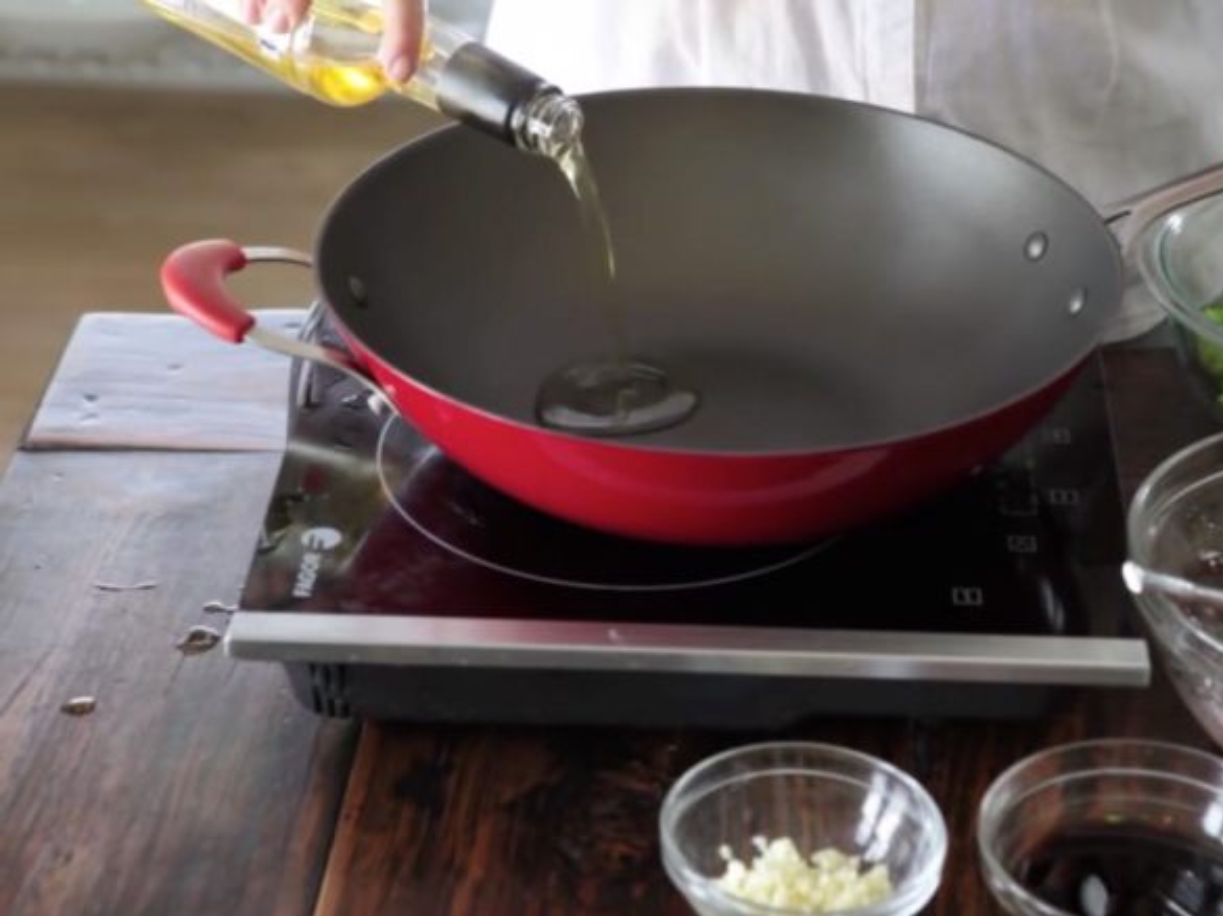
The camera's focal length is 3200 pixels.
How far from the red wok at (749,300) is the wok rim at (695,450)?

0.25 m

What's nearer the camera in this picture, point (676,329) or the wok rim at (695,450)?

the wok rim at (695,450)

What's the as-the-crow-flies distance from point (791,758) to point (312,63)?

0.42 m

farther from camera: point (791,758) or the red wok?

the red wok

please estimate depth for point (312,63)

1.47 m

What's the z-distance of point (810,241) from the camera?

1.52 m

